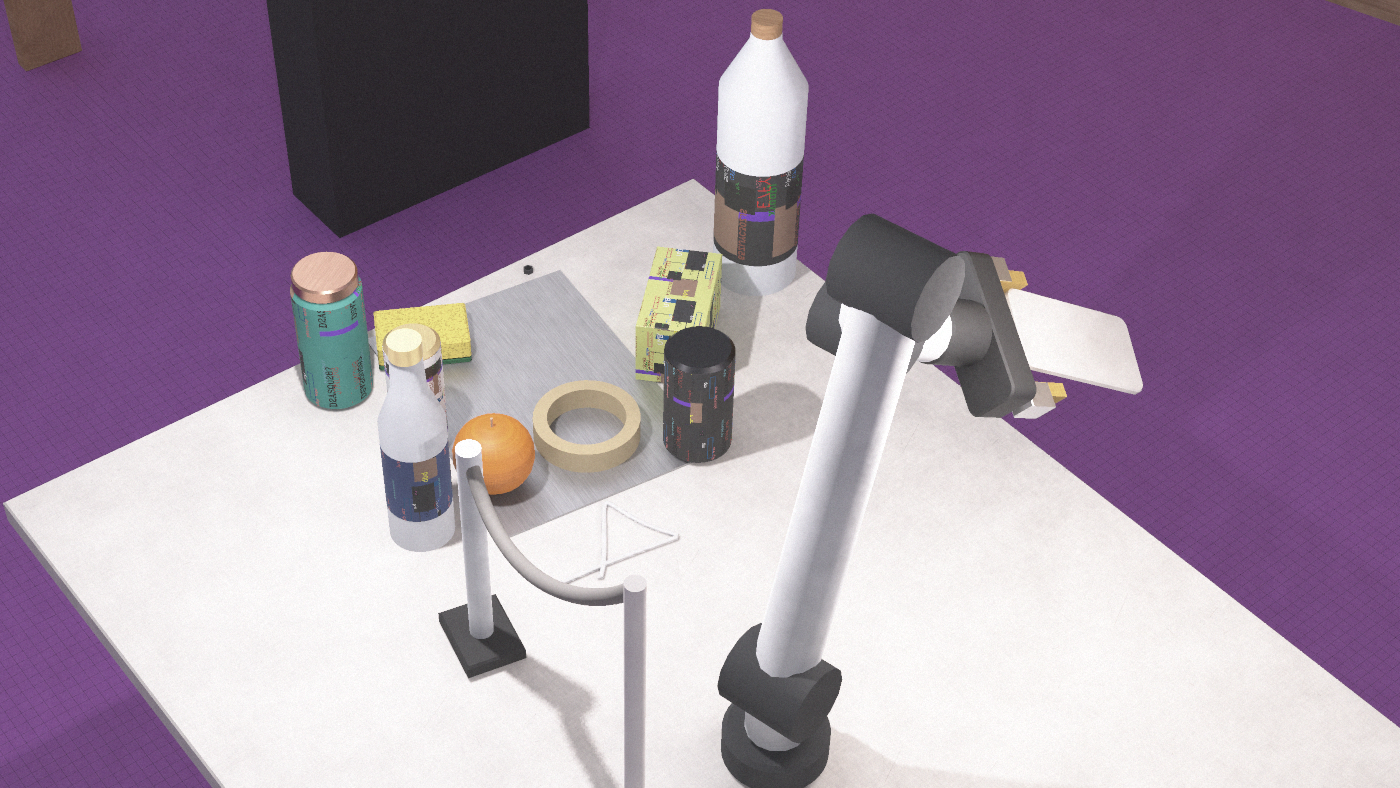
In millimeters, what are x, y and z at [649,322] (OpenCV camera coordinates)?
(-49, -69, 2029)

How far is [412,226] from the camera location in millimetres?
3608

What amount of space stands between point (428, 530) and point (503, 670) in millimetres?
160

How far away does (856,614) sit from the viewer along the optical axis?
73.22 inches

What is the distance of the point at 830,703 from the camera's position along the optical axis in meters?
1.692

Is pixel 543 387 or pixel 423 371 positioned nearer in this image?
pixel 423 371

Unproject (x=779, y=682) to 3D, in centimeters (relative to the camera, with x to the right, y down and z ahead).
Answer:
(6.3, 22.7, 165.0)

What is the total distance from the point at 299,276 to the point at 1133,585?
817 mm

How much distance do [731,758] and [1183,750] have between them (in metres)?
0.383

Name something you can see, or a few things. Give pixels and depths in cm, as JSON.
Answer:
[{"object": "bottle", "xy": [414, 451], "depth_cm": 181.5}]

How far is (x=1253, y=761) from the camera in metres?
1.751

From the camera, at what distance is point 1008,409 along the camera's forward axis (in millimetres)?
1739

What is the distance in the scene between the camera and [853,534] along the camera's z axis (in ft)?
5.231

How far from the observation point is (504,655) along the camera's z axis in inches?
70.80

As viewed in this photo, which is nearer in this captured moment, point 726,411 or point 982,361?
point 982,361

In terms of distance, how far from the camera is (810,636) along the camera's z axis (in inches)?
64.28

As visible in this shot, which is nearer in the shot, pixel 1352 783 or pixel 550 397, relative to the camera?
pixel 1352 783

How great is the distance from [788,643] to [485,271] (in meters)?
1.978
